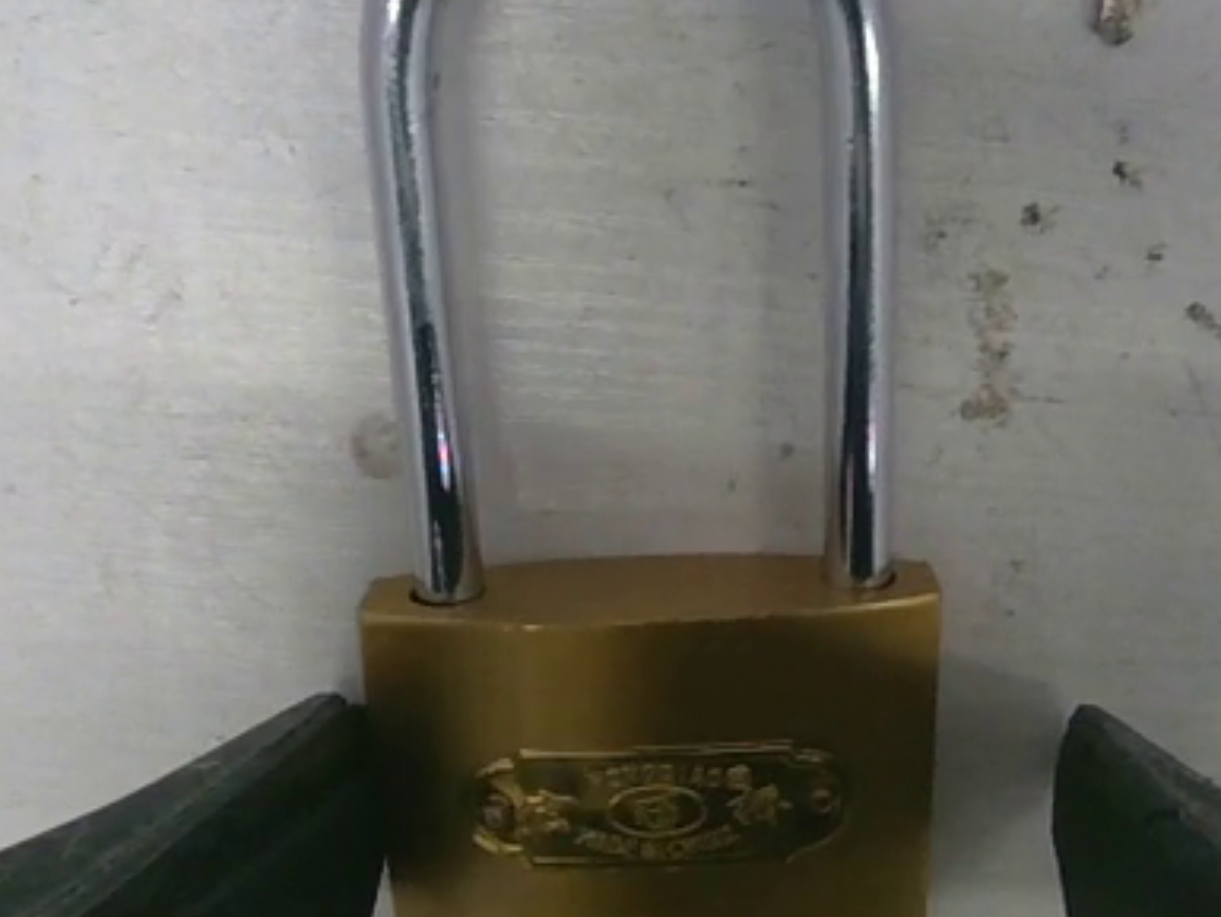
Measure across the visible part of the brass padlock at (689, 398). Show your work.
Actual size ≈ 4.8 cm
Endpoints: (401, 398), (889, 398)
Size in pixels = 889 − 401 = 488 px
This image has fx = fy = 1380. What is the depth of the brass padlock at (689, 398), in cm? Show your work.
Depth = focal length × actual size / size in pixels = 1380 × 4.8 / 488 = 13.6 cm
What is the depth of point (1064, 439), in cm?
13.8
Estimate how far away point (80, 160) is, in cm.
12.8
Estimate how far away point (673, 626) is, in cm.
12.9
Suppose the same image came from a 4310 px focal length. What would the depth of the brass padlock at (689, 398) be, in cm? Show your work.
Depth = focal length × actual size / size in pixels = 4310 × 4.8 / 488 = 42.4 cm
